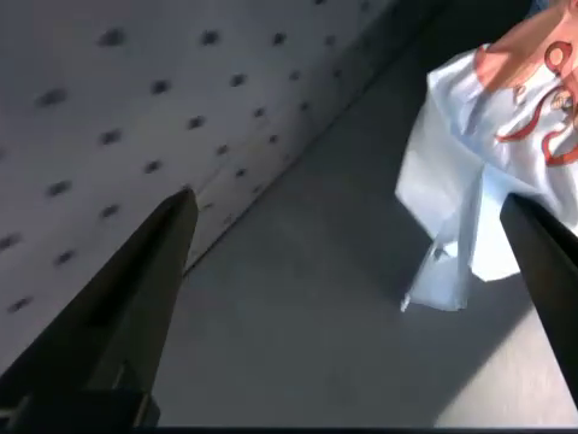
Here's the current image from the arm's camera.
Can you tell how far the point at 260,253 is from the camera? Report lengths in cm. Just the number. 24.9
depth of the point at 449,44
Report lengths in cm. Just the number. 25.1
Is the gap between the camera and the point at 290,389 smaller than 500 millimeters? Yep
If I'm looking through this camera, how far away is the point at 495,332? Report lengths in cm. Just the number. 19.8
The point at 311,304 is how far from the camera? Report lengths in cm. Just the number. 23.0
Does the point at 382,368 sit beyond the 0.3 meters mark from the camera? Nope
